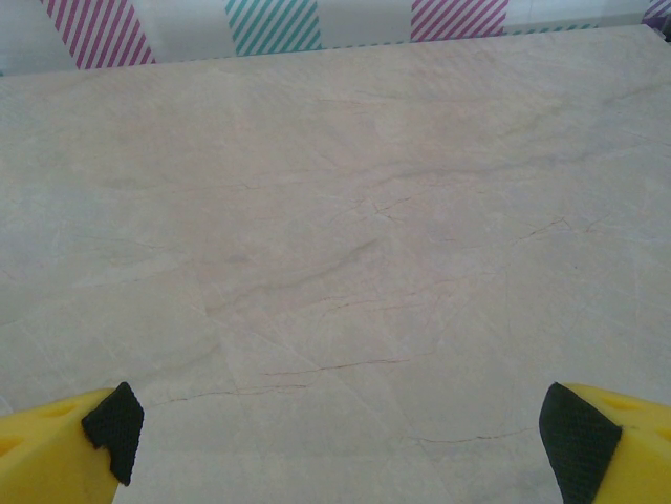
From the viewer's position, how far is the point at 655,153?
247 millimetres

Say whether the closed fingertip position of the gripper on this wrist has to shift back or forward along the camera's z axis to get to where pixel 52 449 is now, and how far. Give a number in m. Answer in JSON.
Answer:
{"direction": "back", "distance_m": 0.025}

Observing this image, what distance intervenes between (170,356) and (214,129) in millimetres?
188

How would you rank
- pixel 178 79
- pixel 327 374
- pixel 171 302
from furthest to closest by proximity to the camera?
1. pixel 178 79
2. pixel 171 302
3. pixel 327 374

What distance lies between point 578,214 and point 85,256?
27.9cm

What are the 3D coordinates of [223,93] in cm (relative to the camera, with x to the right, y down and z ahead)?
(-9.1, -13.5, 34.8)

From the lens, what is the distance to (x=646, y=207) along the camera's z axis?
22.1 centimetres

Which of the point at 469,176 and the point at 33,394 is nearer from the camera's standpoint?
the point at 33,394

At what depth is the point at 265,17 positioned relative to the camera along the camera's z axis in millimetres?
390

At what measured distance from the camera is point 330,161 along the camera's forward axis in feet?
0.90

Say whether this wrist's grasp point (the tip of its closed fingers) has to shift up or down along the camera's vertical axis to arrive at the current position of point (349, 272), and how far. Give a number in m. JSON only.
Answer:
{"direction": "up", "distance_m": 0.025}

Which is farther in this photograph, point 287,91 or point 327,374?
point 287,91

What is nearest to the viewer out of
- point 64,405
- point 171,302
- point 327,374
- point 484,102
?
point 64,405

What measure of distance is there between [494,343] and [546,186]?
113 millimetres

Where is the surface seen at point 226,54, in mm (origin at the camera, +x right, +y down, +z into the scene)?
(-105, -203, 416)

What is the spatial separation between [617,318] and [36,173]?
0.37m

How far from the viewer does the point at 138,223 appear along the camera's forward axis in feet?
0.83

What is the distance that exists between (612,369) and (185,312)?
19.3 centimetres

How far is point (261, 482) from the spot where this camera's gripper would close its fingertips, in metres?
0.08

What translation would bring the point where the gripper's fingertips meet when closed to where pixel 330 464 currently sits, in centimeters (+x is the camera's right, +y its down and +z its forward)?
(-0.1, 4.4, 6.1)

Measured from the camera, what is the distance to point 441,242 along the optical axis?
21.9 centimetres

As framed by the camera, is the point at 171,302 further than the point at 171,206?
No

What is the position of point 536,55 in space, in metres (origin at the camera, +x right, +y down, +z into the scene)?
(0.171, -0.165, 0.340)

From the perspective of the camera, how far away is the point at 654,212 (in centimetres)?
21.8

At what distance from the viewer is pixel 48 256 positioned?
0.24 metres

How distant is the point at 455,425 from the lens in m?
0.16
